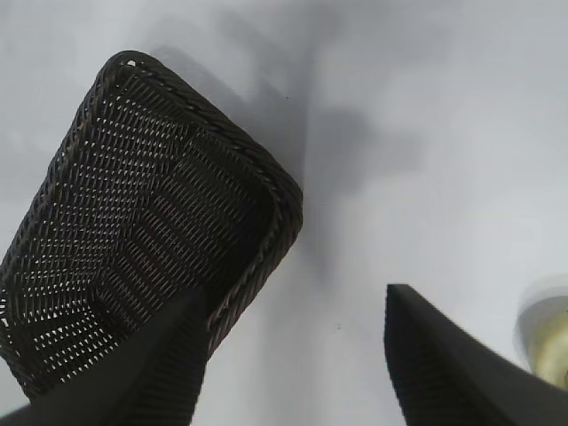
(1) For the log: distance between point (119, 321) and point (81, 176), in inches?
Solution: Just about 5.7 inches.
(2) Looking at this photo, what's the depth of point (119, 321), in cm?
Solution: The camera is 42.0 centimetres from point (119, 321).
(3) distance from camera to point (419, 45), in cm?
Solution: Depth: 34.1 centimetres.
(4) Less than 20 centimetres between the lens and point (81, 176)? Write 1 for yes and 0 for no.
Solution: 0
